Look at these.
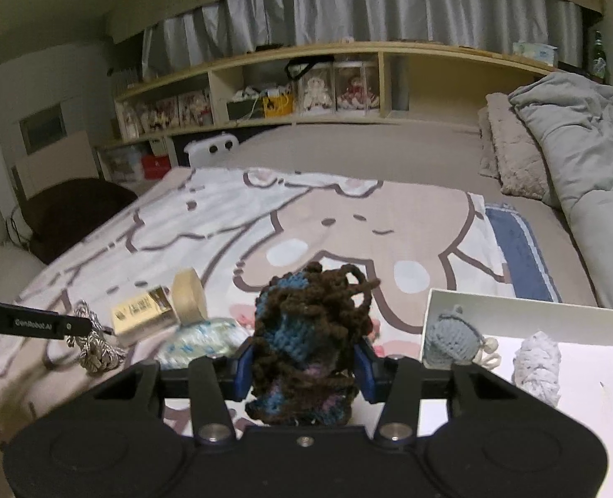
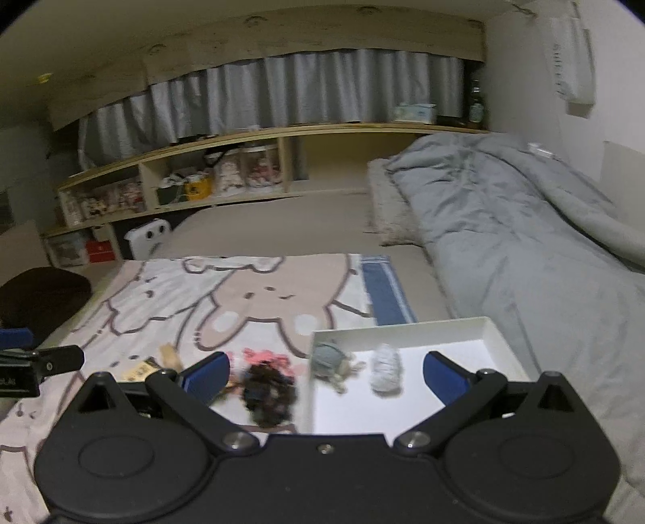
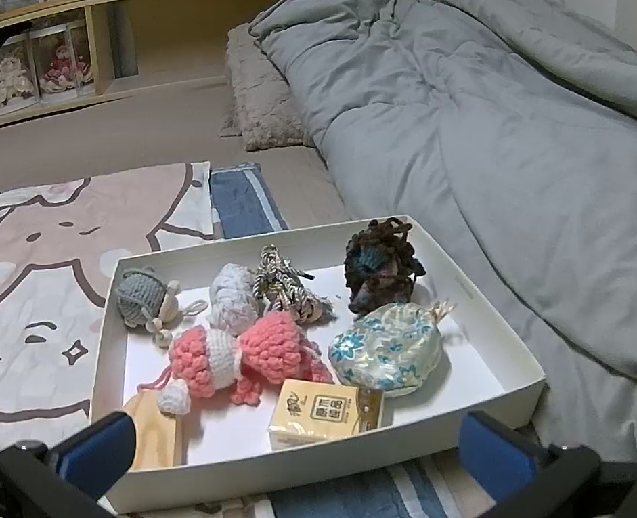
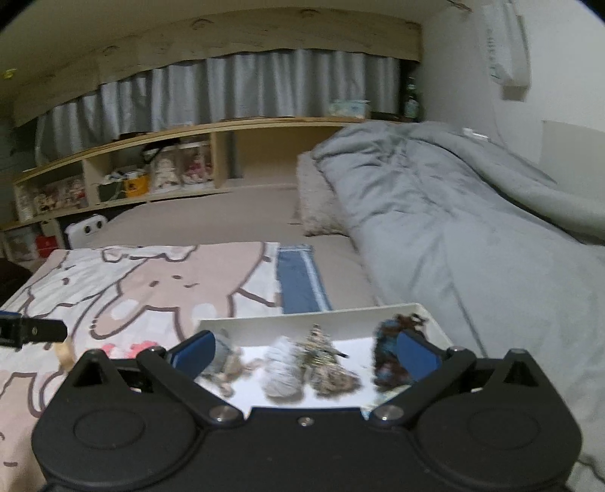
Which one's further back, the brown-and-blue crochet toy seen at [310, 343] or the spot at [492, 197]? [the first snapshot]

the spot at [492, 197]

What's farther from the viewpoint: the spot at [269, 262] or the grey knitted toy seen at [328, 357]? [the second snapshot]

the spot at [269, 262]

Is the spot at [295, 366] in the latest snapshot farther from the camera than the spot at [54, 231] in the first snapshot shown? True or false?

false

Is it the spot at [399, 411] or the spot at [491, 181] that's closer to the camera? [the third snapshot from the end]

the spot at [399, 411]

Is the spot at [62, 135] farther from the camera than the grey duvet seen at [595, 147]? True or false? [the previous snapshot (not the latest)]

true

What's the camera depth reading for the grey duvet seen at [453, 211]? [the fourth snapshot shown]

roughly 490 mm

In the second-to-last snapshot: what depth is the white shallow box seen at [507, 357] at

roughly 379 mm

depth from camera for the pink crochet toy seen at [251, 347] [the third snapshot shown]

roughly 376 mm

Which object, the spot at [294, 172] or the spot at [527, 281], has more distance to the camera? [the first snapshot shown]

the spot at [294, 172]

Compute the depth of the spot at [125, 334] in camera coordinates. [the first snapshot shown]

roughly 285 mm

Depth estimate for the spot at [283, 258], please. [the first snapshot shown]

roughly 415 mm

